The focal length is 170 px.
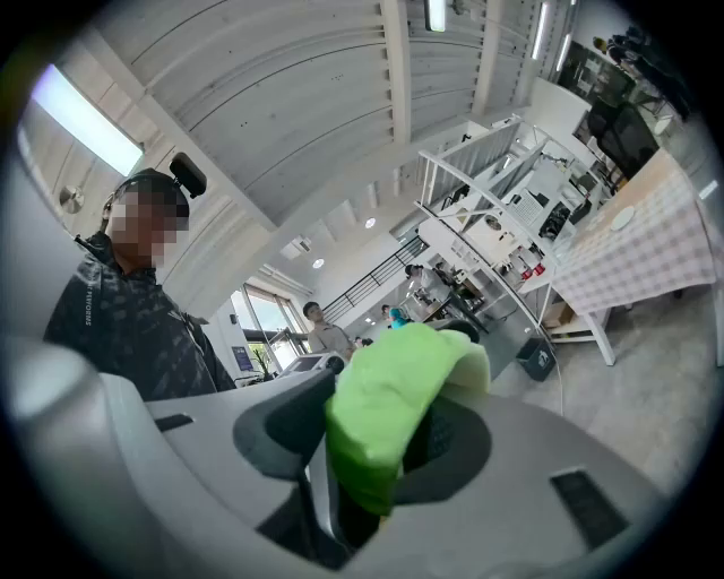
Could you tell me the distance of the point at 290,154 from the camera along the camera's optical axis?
4.509ft

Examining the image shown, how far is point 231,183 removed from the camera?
1069 mm

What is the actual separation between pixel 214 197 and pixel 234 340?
2.46 m

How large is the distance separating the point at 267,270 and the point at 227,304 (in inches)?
94.00

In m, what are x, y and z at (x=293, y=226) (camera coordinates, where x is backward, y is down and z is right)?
(-1.787, -0.658, -0.787)

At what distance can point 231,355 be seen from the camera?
2295mm

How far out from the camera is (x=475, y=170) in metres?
1.62

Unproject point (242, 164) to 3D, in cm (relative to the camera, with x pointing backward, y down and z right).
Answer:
(-116.4, -109.6, -109.7)

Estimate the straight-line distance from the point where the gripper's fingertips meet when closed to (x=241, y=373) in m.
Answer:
3.23

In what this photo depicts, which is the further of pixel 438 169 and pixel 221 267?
pixel 221 267

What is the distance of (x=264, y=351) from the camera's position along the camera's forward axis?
3593 millimetres

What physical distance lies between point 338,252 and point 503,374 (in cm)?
603.4

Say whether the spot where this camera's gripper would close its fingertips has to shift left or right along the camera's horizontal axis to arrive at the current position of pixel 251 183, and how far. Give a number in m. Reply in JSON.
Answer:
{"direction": "left", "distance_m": 1.088}

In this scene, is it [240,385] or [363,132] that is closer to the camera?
[363,132]

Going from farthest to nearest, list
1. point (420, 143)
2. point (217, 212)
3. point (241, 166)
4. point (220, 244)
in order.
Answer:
point (420, 143)
point (220, 244)
point (217, 212)
point (241, 166)

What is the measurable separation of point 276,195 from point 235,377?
2.67 metres

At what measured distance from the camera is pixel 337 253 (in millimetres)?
6384

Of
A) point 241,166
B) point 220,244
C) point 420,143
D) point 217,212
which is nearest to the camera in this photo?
point 241,166

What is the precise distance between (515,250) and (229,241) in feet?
9.29

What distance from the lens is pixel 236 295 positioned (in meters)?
3.91

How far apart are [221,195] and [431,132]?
8.944ft

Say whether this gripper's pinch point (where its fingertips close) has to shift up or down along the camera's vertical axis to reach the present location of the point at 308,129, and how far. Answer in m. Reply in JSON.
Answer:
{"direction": "up", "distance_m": 1.563}

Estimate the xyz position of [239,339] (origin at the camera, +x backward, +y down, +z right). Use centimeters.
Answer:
(-270.3, 102.4, -232.3)

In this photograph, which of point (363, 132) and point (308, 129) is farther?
point (363, 132)

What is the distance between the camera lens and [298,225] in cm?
179.6

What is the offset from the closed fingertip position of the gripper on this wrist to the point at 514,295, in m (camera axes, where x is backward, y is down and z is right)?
(-1.128, 0.042, 1.352)

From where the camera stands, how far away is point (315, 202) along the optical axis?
178.7cm
